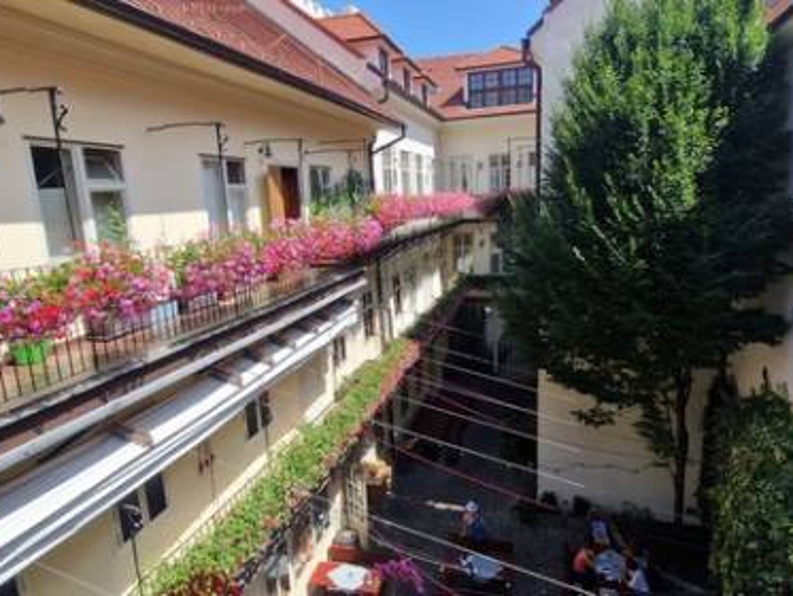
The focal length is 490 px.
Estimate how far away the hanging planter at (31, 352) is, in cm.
444.9
